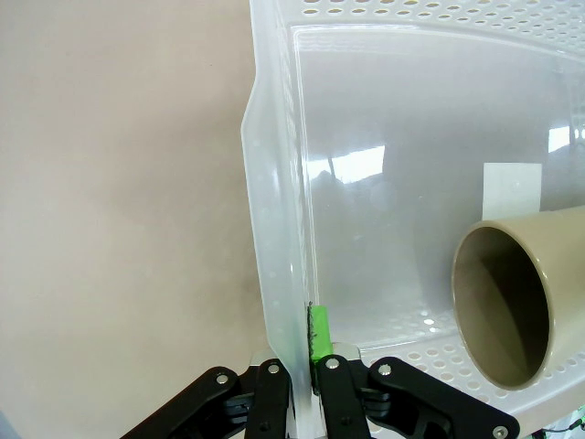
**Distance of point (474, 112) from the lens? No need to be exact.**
It's about 0.16 m away.

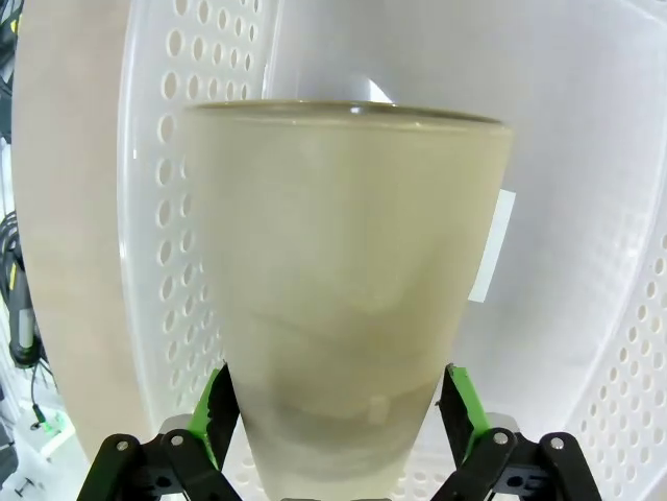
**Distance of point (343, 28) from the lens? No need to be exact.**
It's about 0.13 m away.

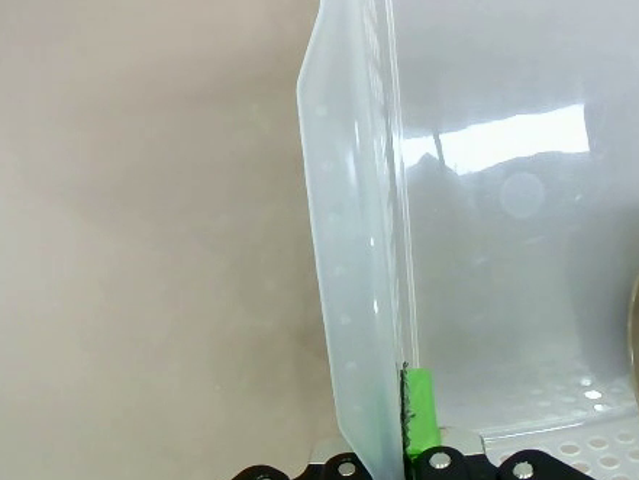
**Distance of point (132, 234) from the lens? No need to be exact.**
It's about 0.19 m away.

